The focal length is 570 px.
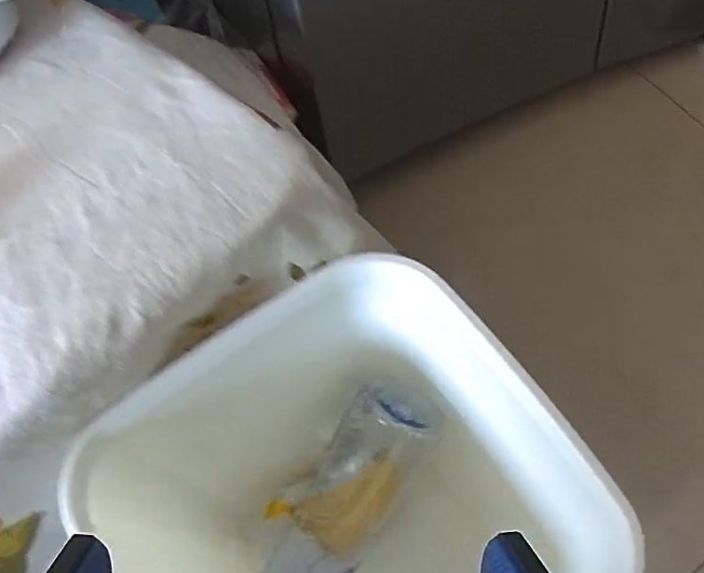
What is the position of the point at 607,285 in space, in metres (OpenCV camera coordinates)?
(0.273, -0.010, 0.573)

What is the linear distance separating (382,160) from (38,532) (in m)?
0.480

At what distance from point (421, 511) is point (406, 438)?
119 mm

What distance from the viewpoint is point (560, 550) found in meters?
0.270

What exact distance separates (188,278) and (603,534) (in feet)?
0.735

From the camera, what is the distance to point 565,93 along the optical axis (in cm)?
73.1

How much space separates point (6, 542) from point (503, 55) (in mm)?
633

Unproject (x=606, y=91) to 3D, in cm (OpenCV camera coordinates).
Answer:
(36.3, -29.0, 73.4)

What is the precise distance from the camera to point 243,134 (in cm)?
29.1

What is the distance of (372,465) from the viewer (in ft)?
1.251

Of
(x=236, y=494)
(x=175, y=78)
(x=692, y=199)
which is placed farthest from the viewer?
(x=692, y=199)

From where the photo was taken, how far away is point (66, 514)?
0.238 meters

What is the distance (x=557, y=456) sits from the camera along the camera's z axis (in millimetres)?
245

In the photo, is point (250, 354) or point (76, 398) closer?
point (76, 398)

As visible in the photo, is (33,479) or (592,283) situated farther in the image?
(592,283)

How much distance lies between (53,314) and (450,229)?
0.457 meters

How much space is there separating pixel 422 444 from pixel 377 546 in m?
0.123

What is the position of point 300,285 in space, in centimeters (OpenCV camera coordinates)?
(-2.6, -0.1, 29.2)

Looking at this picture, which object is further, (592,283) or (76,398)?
(592,283)

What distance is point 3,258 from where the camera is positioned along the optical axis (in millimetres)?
269

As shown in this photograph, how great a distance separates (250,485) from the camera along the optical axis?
39.5 cm

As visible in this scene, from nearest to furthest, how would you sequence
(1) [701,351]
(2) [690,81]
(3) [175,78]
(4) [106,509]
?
(4) [106,509], (3) [175,78], (1) [701,351], (2) [690,81]

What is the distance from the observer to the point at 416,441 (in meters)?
0.350
